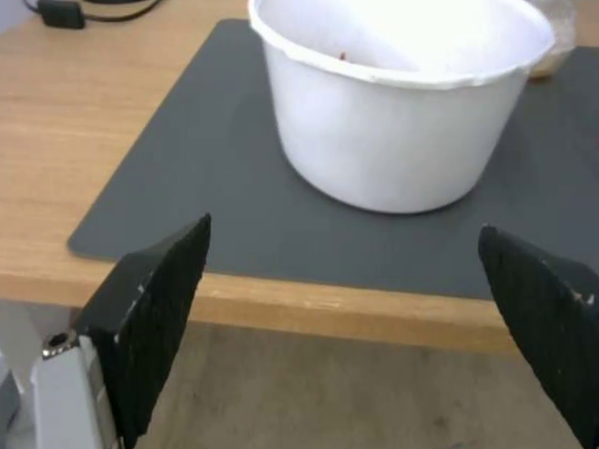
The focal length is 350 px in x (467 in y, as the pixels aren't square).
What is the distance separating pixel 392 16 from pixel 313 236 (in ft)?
0.73

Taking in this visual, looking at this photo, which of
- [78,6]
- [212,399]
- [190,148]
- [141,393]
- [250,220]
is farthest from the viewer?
[212,399]

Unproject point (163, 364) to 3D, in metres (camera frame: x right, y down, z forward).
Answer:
(-0.037, 0.029, 0.097)

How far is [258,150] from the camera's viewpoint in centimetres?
31.9

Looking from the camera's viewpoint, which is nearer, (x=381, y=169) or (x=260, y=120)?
(x=381, y=169)

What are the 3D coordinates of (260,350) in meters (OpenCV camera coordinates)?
(-0.126, 0.305, 1.124)

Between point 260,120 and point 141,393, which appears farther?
point 260,120

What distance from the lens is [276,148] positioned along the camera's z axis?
32.1 centimetres

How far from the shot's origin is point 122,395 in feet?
0.26

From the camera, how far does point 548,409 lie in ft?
3.24

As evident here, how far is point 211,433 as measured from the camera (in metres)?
0.96

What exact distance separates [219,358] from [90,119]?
85.3 centimetres

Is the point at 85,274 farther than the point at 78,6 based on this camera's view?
No

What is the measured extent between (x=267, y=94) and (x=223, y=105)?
0.05 m

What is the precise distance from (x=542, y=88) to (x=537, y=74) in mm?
15

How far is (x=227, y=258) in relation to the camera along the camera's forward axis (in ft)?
0.79

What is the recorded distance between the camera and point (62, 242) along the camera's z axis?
0.812ft

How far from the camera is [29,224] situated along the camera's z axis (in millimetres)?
259

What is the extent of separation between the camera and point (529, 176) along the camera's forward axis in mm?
298

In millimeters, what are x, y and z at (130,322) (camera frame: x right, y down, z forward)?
(-39, 17, 81)

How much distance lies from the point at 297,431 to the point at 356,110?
0.89m

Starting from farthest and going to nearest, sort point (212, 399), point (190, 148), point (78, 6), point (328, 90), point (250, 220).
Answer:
point (212, 399) → point (78, 6) → point (190, 148) → point (250, 220) → point (328, 90)

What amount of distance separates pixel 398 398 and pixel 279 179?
891mm
